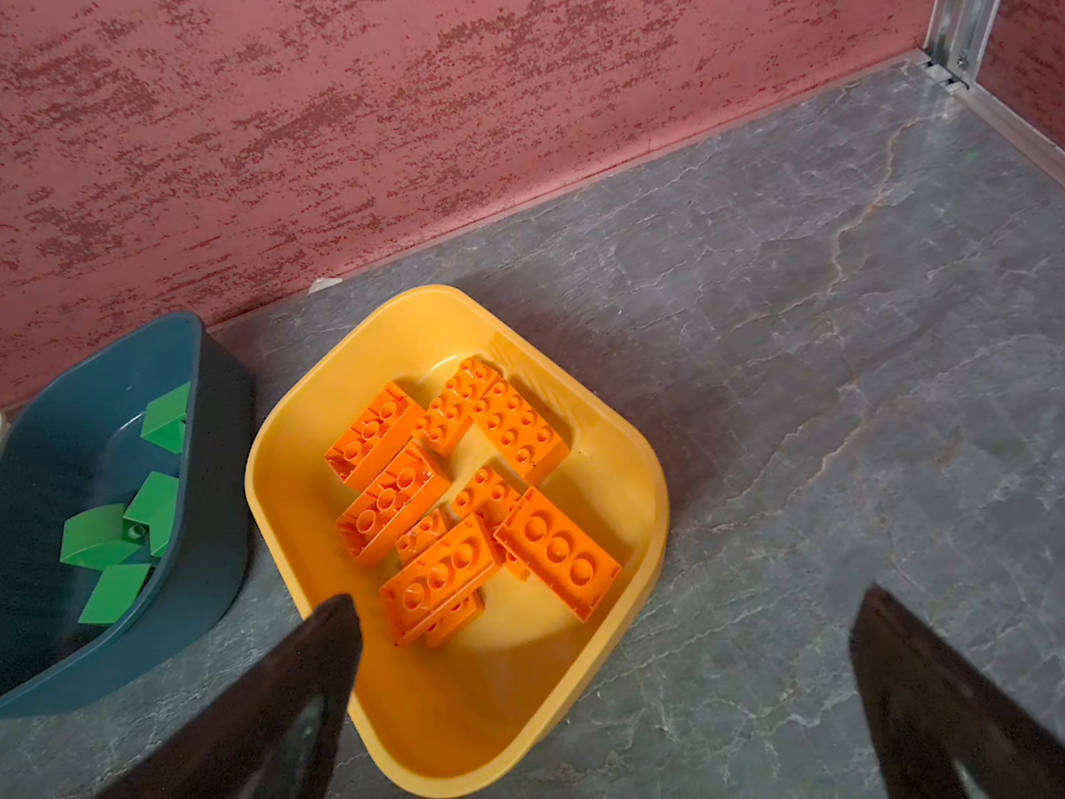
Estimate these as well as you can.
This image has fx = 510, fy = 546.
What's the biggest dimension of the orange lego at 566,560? Looks like 2.5 inches.
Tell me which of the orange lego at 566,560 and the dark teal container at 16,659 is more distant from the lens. Looks like the dark teal container.
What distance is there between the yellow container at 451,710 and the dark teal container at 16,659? Roughly 11.9 inches.
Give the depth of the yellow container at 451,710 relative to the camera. I'd say 9.8 inches.
